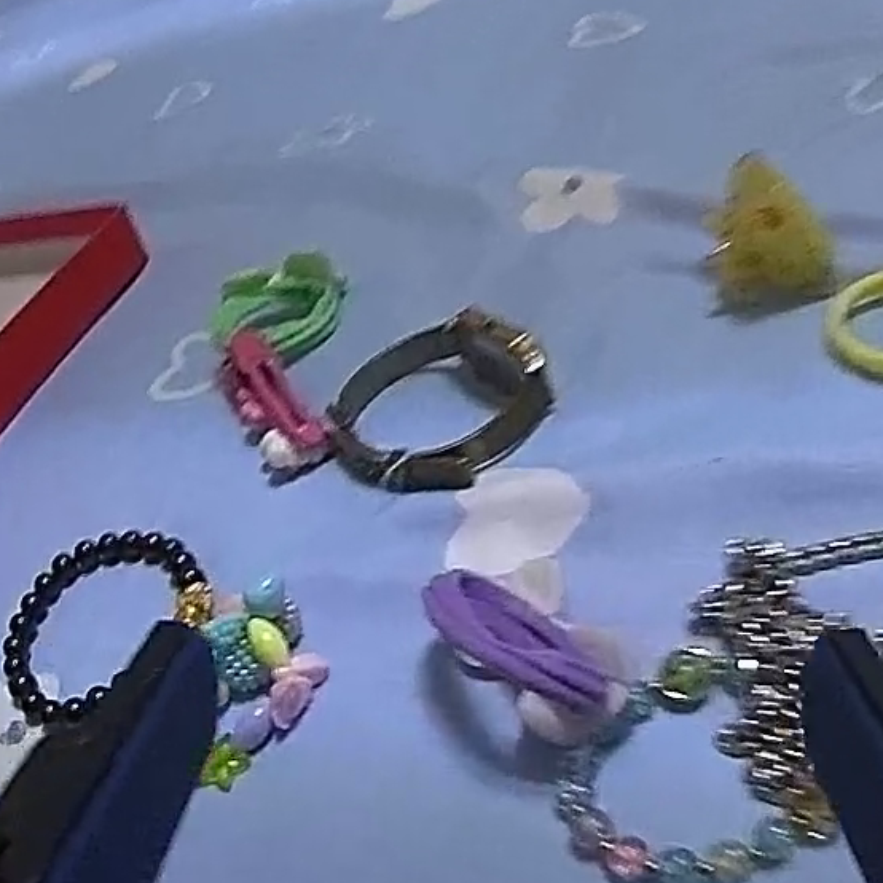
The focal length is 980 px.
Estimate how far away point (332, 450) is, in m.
0.278
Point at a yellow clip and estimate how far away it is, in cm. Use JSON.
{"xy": [770, 244], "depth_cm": 27.7}
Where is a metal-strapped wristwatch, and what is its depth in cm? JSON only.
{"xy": [496, 359], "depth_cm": 28.0}
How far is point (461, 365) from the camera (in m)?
0.294
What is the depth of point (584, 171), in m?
0.363
